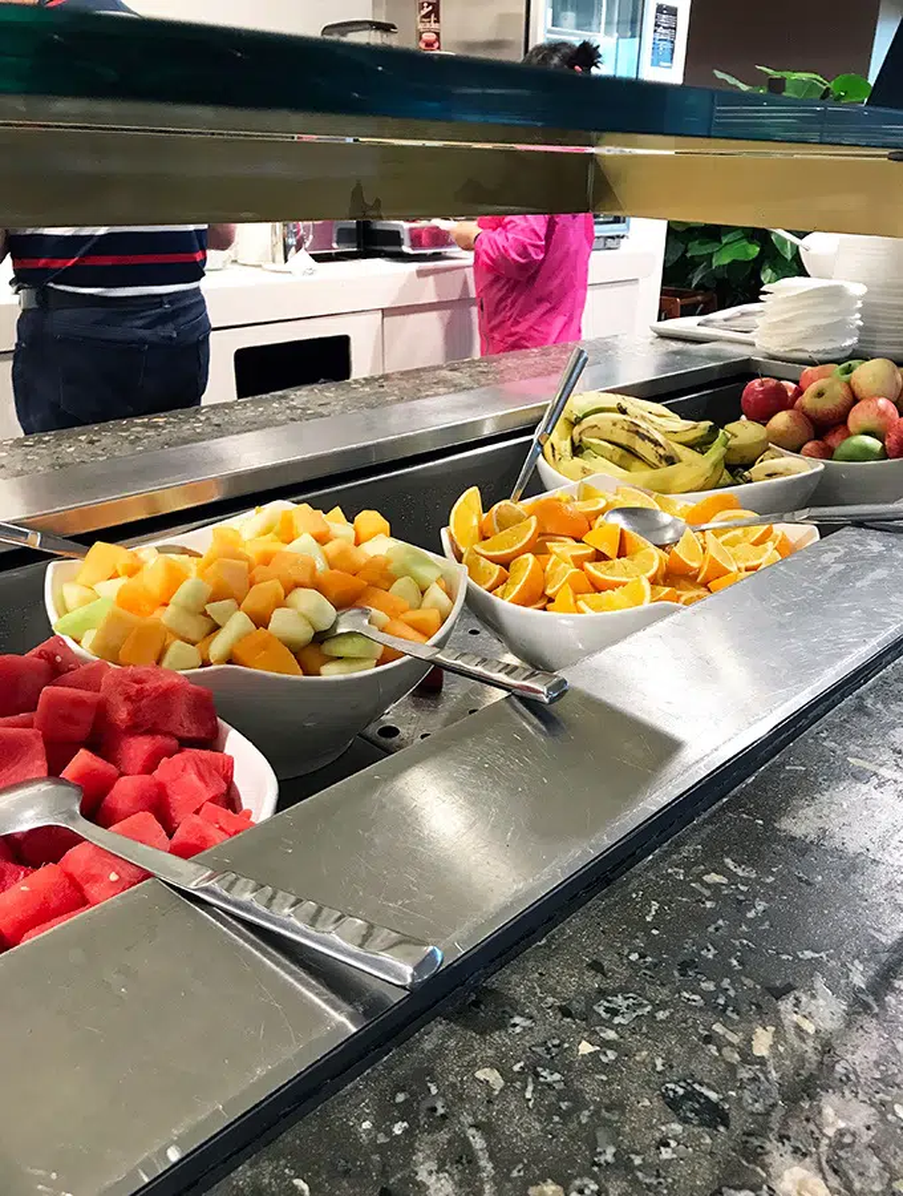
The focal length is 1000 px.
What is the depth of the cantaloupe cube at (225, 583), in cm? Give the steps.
Edge pixels: (201, 576), (249, 576)
Real span ≈ 3.7 cm
Apparent span = 249 - 201 = 48 px
Depth = focal length * real span / apparent span = 1000 * 3.7 / 48 = 77.1 cm
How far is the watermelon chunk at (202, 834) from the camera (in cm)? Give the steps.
Edge pixels: (170, 851), (213, 824)
Real span ≈ 2.9 cm
Apparent span = sqrt((213 - 170)^2 + (851 - 824)^2) = 51 px
Depth = focal length * real span / apparent span = 1000 * 2.9 / 51 = 56.9 cm
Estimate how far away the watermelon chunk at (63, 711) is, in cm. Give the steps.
Edge pixels: (34, 714), (97, 714)
Real span ≈ 4.1 cm
Apparent span = 97 - 34 = 63 px
Depth = focal length * real span / apparent span = 1000 * 4.1 / 63 = 65.1 cm
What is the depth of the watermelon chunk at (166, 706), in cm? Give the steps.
Edge pixels: (99, 694), (216, 714)
Real span ≈ 7.8 cm
Apparent span = sqrt((216 - 99)^2 + (714 - 694)^2) = 119 px
Depth = focal length * real span / apparent span = 1000 * 7.8 / 119 = 65.5 cm
